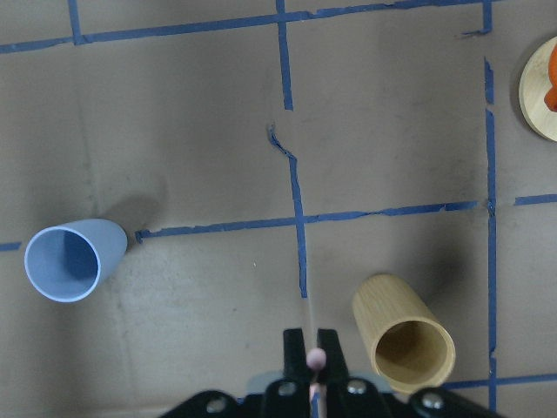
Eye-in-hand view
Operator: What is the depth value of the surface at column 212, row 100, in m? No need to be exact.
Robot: Around 0.48 metres
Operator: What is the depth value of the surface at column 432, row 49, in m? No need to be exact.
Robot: Around 0.47 metres
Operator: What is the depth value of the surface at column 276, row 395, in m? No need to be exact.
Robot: Around 0.11 metres
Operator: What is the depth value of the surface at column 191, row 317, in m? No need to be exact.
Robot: Around 0.52 metres
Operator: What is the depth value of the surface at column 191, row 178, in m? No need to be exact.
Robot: Around 0.50 metres
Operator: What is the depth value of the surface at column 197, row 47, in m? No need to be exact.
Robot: Around 0.47 metres
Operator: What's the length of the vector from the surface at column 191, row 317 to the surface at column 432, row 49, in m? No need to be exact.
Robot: Around 0.44 metres
